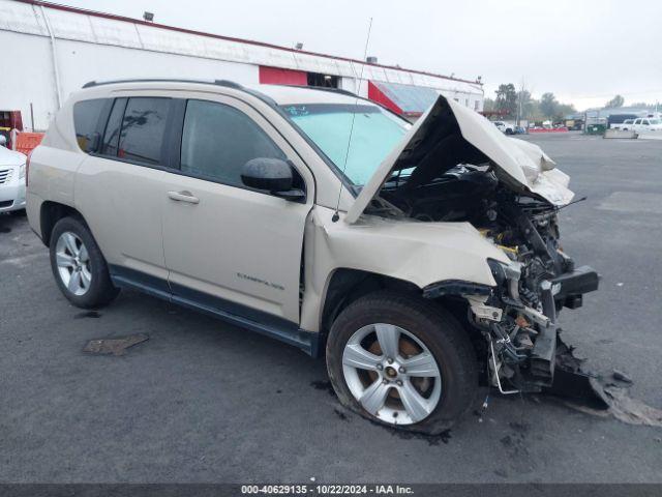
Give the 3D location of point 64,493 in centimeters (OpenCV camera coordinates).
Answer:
(-125, 115, 256)

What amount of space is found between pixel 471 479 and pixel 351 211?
148 centimetres

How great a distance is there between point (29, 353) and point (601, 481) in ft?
12.4

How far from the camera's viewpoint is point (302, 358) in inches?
154

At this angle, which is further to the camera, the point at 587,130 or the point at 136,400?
the point at 587,130

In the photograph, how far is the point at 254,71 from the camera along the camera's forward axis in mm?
25250

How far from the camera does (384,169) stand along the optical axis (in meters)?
2.79

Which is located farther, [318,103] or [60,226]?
[60,226]

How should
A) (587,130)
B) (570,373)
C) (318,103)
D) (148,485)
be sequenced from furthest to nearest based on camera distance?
(587,130)
(318,103)
(570,373)
(148,485)

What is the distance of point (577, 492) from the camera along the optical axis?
257 centimetres

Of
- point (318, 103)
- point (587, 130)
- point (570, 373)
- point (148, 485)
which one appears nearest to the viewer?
point (148, 485)

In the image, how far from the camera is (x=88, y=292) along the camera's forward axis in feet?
15.1

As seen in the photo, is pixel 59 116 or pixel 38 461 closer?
pixel 38 461

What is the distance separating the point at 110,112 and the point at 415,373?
10.2 ft

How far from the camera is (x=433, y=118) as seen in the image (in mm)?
2752

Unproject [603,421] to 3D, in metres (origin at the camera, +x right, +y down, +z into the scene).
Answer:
(1.57, 1.00, 3.13)

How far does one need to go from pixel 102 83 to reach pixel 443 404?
3724 millimetres

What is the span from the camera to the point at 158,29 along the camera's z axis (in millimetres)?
21359

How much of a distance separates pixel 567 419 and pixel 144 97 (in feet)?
11.8

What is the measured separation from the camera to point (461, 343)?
2773 millimetres

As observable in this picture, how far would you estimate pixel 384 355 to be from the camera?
9.80ft

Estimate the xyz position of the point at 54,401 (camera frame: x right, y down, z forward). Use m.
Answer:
(-1.70, 0.94, 3.34)

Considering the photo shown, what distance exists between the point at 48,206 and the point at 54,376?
1.81 meters
